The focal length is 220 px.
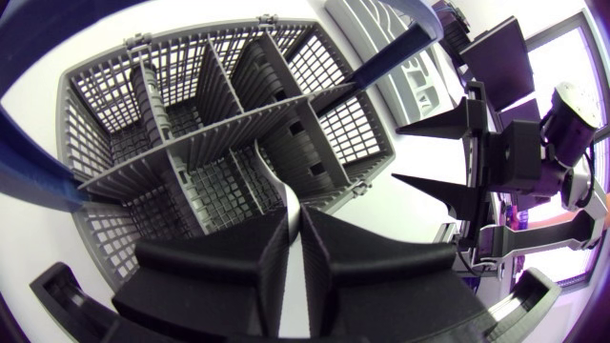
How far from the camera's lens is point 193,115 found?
0.680 feet

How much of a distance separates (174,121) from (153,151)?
12.8 cm

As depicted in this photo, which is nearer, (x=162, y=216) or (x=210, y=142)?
(x=210, y=142)

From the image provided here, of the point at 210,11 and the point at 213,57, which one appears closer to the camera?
the point at 213,57

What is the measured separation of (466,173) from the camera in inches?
23.40

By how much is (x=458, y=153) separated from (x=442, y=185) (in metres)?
0.61

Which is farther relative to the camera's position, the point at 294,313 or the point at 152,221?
the point at 294,313

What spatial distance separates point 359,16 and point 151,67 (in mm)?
470

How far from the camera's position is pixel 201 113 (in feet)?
0.65

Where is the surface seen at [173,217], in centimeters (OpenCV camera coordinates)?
(-11.6, 5.9, 17.6)

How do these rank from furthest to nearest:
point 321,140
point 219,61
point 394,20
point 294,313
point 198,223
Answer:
point 394,20 > point 294,313 > point 321,140 > point 219,61 > point 198,223

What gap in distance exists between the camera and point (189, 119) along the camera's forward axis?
20.4cm

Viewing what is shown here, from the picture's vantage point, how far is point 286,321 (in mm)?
201

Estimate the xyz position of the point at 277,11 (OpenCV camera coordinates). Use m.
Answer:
(-0.033, -0.259, 0.327)

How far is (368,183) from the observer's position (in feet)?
0.49

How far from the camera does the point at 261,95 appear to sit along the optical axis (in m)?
0.18

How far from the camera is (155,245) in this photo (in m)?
0.04

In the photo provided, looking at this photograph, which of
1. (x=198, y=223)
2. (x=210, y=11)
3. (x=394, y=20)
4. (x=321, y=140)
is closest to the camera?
(x=198, y=223)

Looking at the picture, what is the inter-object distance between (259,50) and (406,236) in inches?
14.71

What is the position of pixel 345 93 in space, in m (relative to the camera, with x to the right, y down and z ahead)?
(0.045, -0.056, 0.188)

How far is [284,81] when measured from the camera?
162 mm

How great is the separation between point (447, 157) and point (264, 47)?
0.59 metres

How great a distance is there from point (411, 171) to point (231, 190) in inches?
13.69
